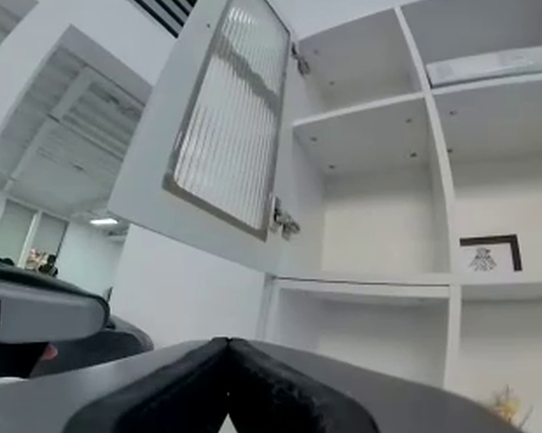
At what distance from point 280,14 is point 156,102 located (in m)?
0.498

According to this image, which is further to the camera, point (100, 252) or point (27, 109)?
point (100, 252)

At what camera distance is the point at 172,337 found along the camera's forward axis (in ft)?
2.731

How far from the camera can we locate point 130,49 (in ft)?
4.130

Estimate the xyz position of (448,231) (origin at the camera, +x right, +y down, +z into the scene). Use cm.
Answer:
(24.3, 2.1, 33.2)

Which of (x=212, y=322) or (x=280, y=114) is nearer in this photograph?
(x=280, y=114)

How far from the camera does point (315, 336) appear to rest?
56.4 cm

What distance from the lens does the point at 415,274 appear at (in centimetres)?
33.2

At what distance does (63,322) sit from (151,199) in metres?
0.152

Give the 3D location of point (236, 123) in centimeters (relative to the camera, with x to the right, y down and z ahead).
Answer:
(-5.0, -14.1, 38.1)

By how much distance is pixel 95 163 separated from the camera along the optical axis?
280.5cm

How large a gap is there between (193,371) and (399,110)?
52.4cm

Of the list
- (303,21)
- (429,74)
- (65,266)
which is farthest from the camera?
(65,266)

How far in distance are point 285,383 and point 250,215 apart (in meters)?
0.324

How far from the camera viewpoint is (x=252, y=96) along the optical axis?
42.0cm

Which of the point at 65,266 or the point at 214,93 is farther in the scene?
the point at 65,266

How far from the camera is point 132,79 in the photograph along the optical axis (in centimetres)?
134.6

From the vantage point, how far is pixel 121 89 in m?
1.427

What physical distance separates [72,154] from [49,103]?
0.974 m

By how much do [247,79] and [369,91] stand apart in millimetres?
502

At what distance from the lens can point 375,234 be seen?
0.604 m

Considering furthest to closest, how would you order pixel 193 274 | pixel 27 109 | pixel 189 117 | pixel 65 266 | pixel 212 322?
pixel 65 266
pixel 27 109
pixel 193 274
pixel 212 322
pixel 189 117

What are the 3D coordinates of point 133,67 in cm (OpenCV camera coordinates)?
(-78.8, -88.1, 128.5)
